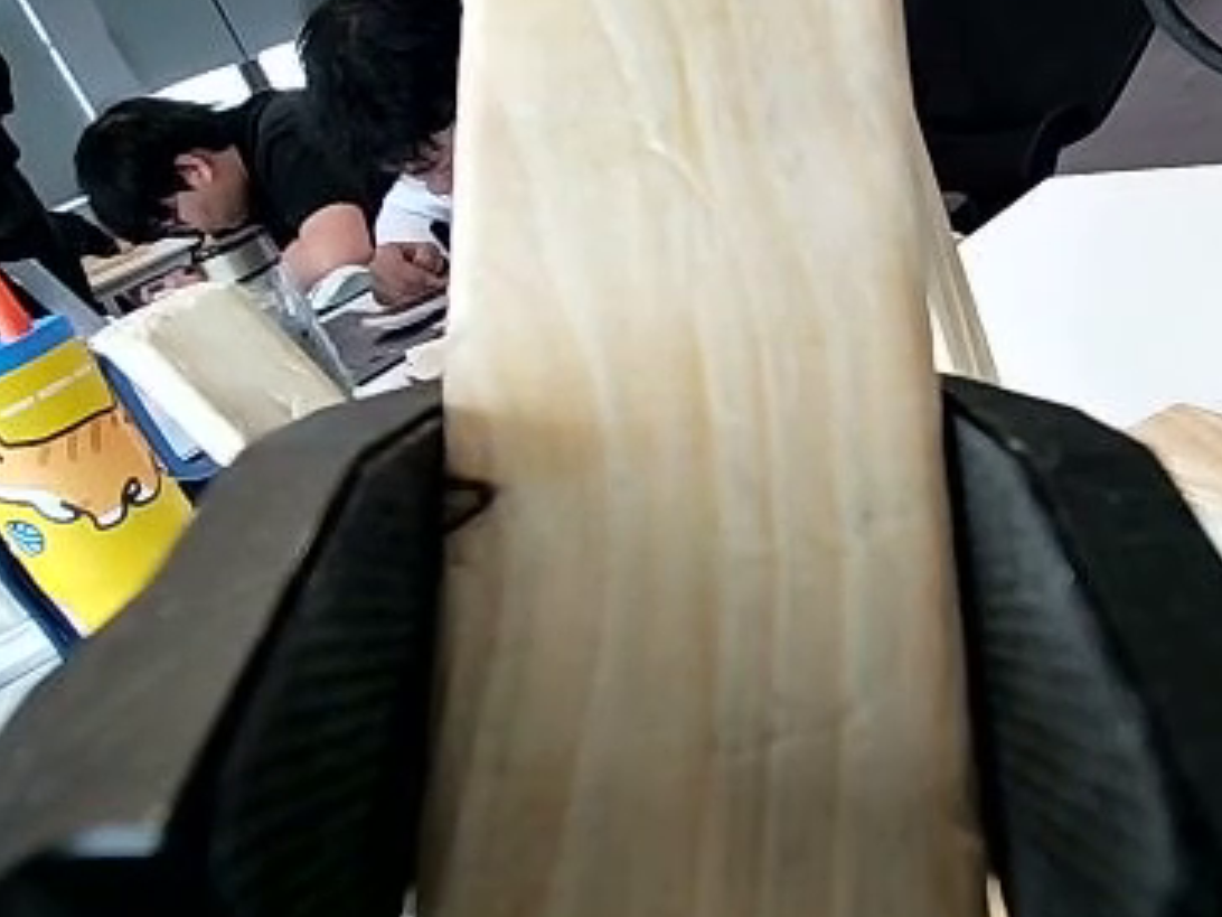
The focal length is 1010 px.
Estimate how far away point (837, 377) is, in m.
0.080
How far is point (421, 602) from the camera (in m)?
0.075
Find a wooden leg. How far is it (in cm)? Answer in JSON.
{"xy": [706, 851], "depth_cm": 7.1}
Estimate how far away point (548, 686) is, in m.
0.075
